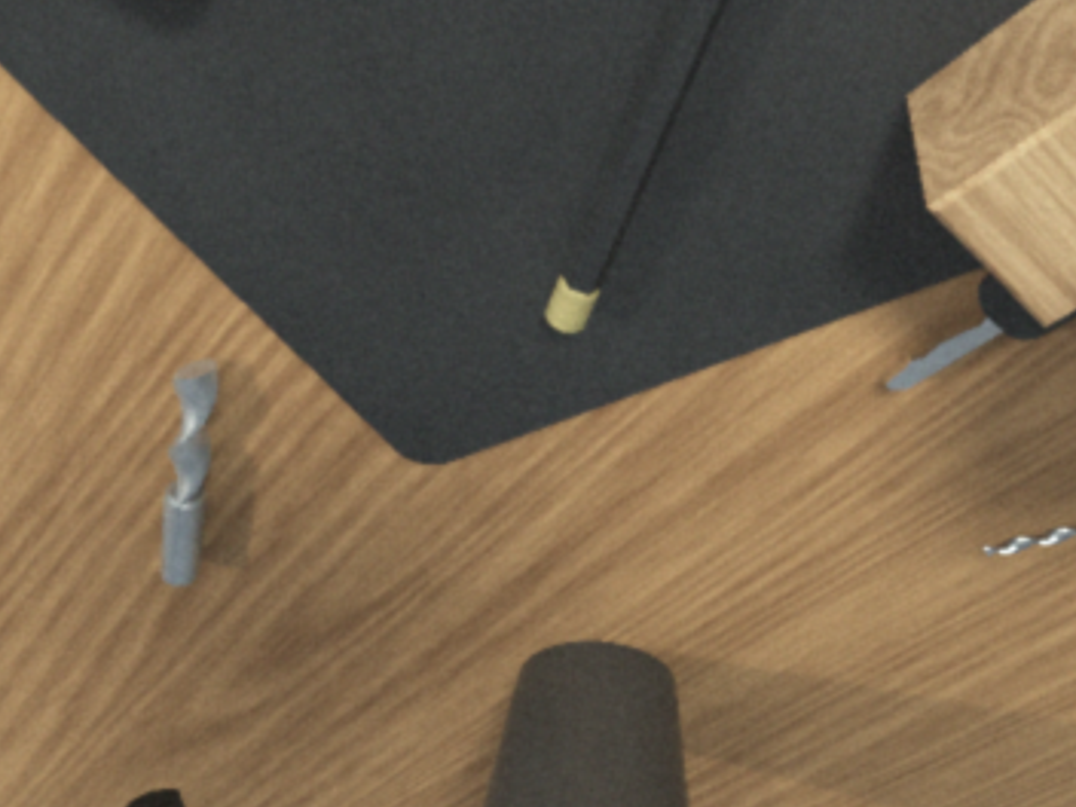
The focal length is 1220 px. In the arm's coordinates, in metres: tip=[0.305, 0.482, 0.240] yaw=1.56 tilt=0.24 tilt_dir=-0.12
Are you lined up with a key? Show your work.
Key: at (976, 334)
Where the gripper would land: (704, 46)
Error right in the image ≈ 0.062 m
Error up in the image ≈ -0.068 m
Image right, in the arm's axes = (cos(yaw), sin(yaw)) = (cos(1.56), sin(1.56)) = (0.011, 1.000)
Image up, in the arm's axes = (-sin(yaw), cos(yaw)) = (-1.000, 0.011)
Move = error right × image right + error up × image up = 0.062 × (0.011, 1.000) + (-0.068) × (-1.000, 0.011) = (0.069, 0.061) m
New position = tip + move = (0.305, 0.482) + (0.069, 0.061) = (0.374, 0.543) m
Length of the move = √(0.069² + 0.061²) = 0.092 m
Lined up (within 0.02 m)? 0.092 ≥ 0.02, so no
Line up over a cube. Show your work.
Cube: at (1065, 154)
Where the gripper would land: (704, 46)
Error right in the image ≈ 0.059 m
Error up in the image ≈ 0.002 m
Image right, in the arm's axes = (cos(yaw), sin(yaw)) = (cos(1.56), sin(1.56)) = (0.011, 1.000)
Image up, in the arm's axes = (-sin(yaw), cos(yaw)) = (-1.000, 0.011)
Move = error right × image right + error up × image up = 0.059 × (0.011, 1.000) + 0.002 × (-1.000, 0.011) = (-0.001, 0.059) m
New position = tip + move = (0.305, 0.482) + (-0.001, 0.059) = (0.304, 0.541) m
Length of the move = √((-0.001)² + 0.059²) = 0.059 m
Lined up already (within 0.02 m)? 0.059 ≥ 0.02, so no
